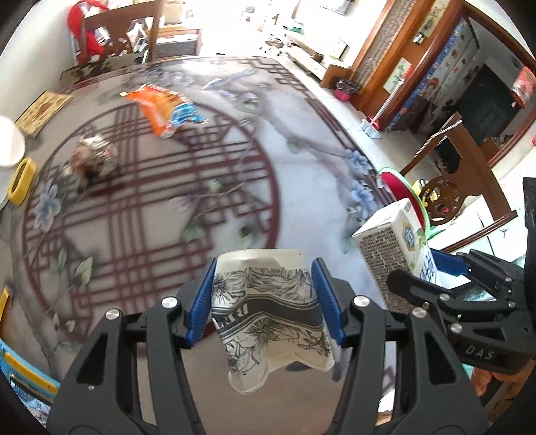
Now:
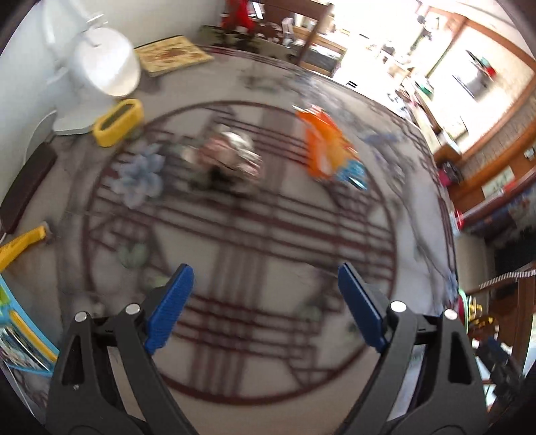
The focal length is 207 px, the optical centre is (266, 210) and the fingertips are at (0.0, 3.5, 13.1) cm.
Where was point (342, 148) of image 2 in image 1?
[170, 102]
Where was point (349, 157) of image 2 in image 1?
[177, 104]
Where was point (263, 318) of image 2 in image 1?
[156, 254]
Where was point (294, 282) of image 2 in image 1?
[170, 215]
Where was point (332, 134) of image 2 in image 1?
[159, 96]
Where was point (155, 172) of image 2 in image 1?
[55, 197]
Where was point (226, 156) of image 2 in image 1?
[84, 154]
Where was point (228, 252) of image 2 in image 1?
[114, 219]
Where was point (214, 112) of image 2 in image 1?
[81, 134]
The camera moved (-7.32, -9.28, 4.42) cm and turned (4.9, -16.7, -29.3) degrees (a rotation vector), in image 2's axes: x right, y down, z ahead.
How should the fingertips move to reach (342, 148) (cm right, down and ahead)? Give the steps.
Same point in image 1: (170, 102)
Lens distortion: too large to triangulate
Estimated depth ≈ 24.1 cm
Right of the camera ≈ 9.7 cm
Down from the camera ≈ -7.8 cm
Offset = (right, down, depth) - fingertips = (9.7, -7.8, 24.1) - (0.0, 3.5, 13.1) = (9.7, -11.3, 11.0) cm
Would closing now pinch that exact spot? no
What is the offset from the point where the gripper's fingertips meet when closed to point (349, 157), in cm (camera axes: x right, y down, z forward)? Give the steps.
Same point in image 1: (177, 104)
Lens distortion: too large to triangulate
Estimated depth ≈ 24.3 cm
Right of the camera ≈ 10.6 cm
Down from the camera ≈ -6.7 cm
Offset = (right, down, depth) - fingertips = (10.6, -6.7, 24.3) - (0.0, 3.5, 13.1) = (10.6, -10.2, 11.2) cm
Would closing now pinch that exact spot? no
